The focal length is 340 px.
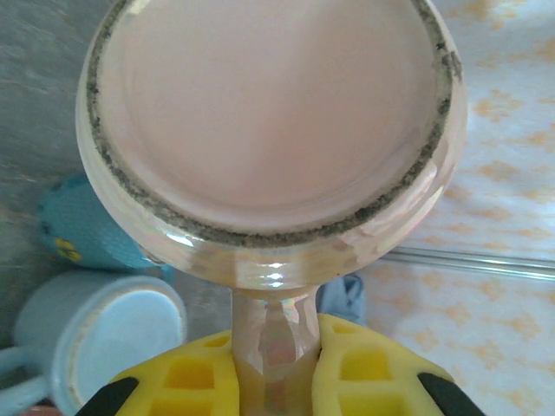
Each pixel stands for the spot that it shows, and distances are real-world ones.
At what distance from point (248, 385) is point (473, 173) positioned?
0.60m

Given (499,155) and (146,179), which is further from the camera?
(499,155)

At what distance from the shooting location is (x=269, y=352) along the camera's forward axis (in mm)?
68

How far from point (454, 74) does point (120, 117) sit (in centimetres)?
6.6

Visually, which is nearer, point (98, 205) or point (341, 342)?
point (341, 342)

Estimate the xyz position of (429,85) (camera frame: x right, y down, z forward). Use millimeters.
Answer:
(31, -24, 67)

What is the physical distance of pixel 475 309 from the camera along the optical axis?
0.77m

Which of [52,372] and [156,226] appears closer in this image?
[156,226]

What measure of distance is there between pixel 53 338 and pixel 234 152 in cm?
21.1

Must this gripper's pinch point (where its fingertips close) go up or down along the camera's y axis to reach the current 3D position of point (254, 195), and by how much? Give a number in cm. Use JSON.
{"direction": "up", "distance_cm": 3.7}

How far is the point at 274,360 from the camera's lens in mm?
68

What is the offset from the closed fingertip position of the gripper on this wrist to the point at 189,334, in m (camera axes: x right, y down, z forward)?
(-0.099, 0.113, 0.303)

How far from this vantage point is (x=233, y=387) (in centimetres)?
6.1

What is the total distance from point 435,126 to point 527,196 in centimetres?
63.5

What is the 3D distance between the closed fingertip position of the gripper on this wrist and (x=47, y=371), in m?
0.19

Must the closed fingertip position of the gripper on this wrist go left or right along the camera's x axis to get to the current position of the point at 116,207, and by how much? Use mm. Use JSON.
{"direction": "left", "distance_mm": 31}

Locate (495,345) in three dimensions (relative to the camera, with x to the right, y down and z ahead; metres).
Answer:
(0.471, 0.290, 0.716)

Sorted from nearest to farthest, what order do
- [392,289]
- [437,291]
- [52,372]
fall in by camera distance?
1. [52,372]
2. [437,291]
3. [392,289]

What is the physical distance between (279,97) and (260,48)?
1.2 centimetres

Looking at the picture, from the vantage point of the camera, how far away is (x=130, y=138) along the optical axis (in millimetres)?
67

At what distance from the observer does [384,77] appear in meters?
0.07

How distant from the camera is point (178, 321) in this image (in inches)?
10.71

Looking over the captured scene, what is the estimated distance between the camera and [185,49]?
0.07 meters

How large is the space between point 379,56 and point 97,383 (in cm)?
25.0

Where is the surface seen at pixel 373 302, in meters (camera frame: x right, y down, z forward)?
(0.261, 0.244, 0.889)

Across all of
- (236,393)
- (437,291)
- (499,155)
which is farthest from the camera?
(437,291)

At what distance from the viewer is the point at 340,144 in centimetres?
6.8
